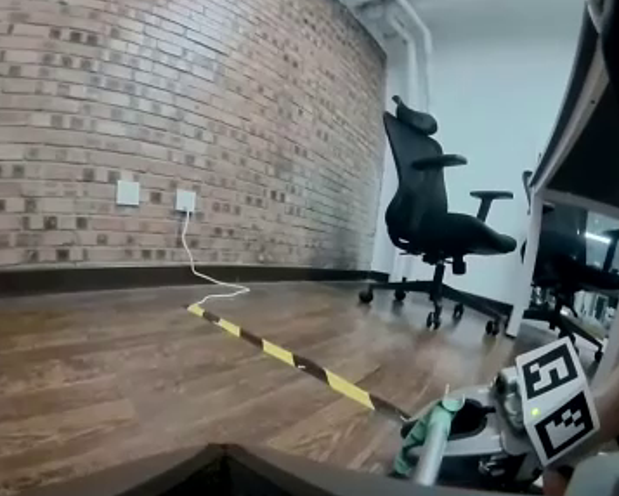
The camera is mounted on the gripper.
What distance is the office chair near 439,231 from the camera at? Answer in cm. ~119.9 centimetres
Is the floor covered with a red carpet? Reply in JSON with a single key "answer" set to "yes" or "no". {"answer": "no"}
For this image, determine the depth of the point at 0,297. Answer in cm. ~46.3 centimetres
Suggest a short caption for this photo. Office corner with a brick-patterned wall
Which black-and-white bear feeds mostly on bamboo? the giant panda
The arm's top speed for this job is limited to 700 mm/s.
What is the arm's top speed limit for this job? The arm's top speed is limited to 700 mm/s.
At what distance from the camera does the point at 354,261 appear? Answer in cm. ~239.4 centimetres
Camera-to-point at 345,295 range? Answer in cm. ~151.6 centimetres
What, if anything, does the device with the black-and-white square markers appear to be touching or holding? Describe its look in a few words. a pale green object
